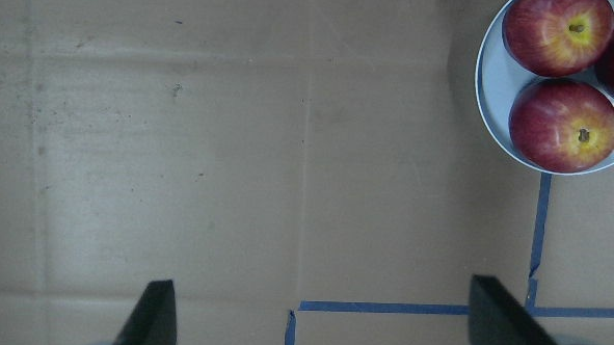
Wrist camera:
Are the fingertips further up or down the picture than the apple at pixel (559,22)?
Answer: down
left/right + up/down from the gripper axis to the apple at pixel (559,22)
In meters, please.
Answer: right: 0.196 m / up: 0.108 m
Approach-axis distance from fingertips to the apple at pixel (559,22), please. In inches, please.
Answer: 8.7 in
